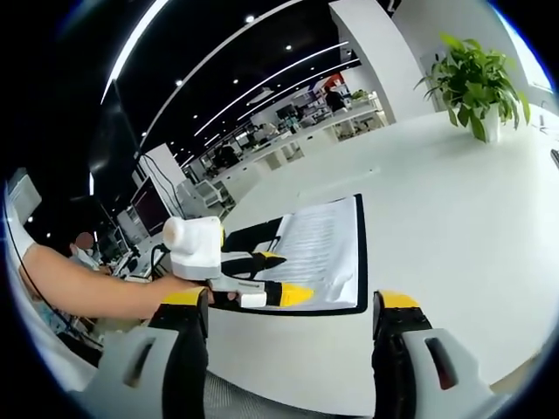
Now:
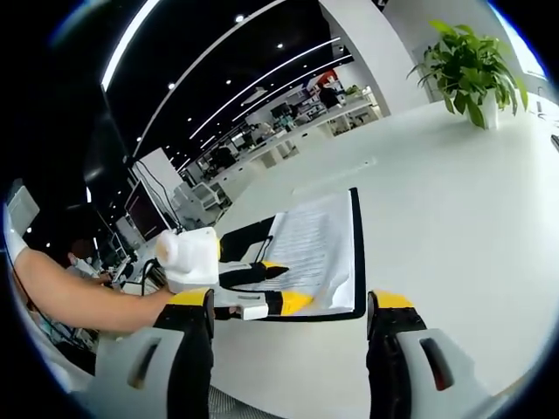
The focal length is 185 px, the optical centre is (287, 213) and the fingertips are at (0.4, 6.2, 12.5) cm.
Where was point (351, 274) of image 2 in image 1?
[355, 273]
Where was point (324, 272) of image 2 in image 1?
[328, 270]
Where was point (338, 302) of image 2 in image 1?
[341, 298]
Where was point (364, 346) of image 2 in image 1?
[369, 344]
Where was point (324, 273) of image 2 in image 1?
[328, 271]
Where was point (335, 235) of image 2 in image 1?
[340, 236]
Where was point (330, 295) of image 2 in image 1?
[334, 291]
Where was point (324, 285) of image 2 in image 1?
[328, 282]
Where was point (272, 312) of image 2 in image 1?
[271, 302]
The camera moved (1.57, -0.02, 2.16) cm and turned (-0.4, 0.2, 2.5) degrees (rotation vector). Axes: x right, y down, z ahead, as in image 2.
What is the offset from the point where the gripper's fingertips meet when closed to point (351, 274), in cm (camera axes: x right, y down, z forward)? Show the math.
Same point in image 1: (355, 273)
Lens distortion: small
Corrected for the turn = (355, 273) rotated by (0.4, -0.2, -2.5) degrees = (357, 269)
Disparity in x = 357 - 351 = 6 px, too small to triangulate
Estimated depth ≈ 23.3 cm
Right of the camera ≈ 8.8 cm
Down from the camera ≈ 8.4 cm
From the fingertips = (right, down, depth) - fingertips = (8.8, 8.4, 23.3) - (0.4, 6.2, 12.5) = (8.4, 2.2, 10.8) cm
Between the fingers? no
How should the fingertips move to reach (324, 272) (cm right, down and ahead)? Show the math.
Same point in image 1: (328, 270)
Lens distortion: small
Corrected for the turn = (328, 270) rotated by (0.4, -0.2, -2.5) degrees = (330, 267)
Disparity in x = 330 - 324 = 6 px, too small to triangulate
Estimated depth ≈ 26.2 cm
Right of the camera ≈ 5.6 cm
Down from the camera ≈ 8.9 cm
From the fingertips = (right, down, depth) - fingertips = (5.6, 8.9, 26.2) - (0.4, 6.2, 12.5) = (5.2, 2.7, 13.7) cm
Between the fingers? no
